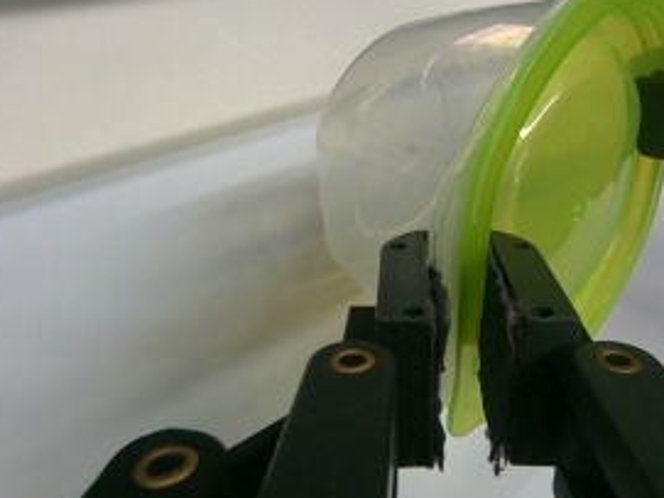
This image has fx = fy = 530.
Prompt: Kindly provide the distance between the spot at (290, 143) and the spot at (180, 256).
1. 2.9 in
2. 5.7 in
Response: 1. 2.9 in

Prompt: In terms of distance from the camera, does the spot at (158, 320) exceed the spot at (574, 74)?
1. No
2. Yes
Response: 2. Yes

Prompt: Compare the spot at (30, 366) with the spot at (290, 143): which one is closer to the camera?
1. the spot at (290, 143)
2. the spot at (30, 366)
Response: 2. the spot at (30, 366)

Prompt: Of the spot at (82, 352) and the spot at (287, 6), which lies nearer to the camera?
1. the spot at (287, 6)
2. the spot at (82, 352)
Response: 2. the spot at (82, 352)

